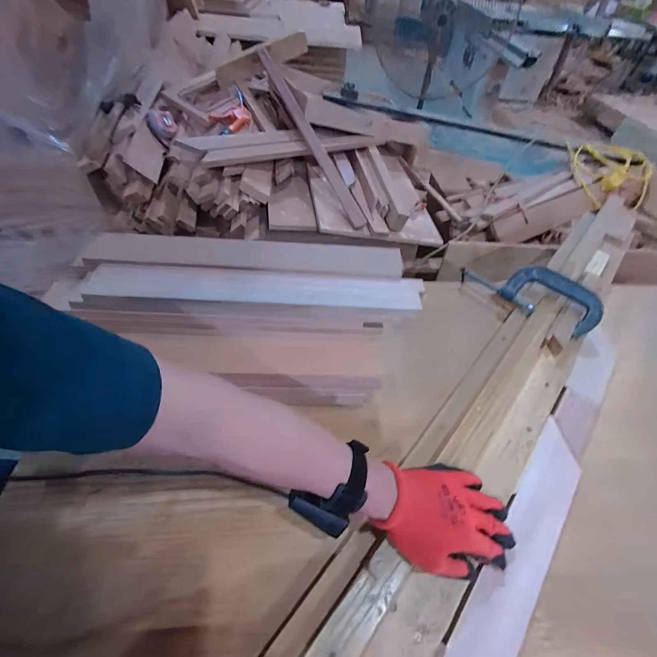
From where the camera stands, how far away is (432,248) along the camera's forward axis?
107.1 cm

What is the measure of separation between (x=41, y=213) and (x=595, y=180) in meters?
2.040

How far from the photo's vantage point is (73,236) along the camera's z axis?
93.8cm

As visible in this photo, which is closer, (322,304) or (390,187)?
(322,304)

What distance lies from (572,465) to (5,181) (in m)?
1.376

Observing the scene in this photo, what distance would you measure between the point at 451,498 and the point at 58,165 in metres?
1.112

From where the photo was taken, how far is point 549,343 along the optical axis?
1.934ft

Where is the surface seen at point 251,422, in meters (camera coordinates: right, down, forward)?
(-0.068, 0.083, 0.281)

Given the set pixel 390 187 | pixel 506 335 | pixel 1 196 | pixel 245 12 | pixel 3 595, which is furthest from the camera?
pixel 245 12

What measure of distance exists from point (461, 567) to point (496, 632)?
0.084 m

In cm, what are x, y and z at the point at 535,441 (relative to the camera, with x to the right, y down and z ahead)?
(31.3, 17.0, 48.2)

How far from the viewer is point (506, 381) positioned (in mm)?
522

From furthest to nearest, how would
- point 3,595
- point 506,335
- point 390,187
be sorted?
point 390,187, point 506,335, point 3,595

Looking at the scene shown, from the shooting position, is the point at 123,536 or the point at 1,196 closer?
the point at 123,536

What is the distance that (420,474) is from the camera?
39.1 cm

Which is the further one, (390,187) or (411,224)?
(390,187)

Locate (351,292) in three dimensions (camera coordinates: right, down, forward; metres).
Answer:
(0.031, -0.049, 0.435)

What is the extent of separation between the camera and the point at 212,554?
0.387 metres

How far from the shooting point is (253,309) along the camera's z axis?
1.389 ft

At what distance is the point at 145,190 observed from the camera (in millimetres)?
861

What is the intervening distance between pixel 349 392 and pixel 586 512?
36.1 cm

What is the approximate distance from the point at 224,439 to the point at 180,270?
26.5 cm

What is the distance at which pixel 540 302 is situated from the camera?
2.143 ft
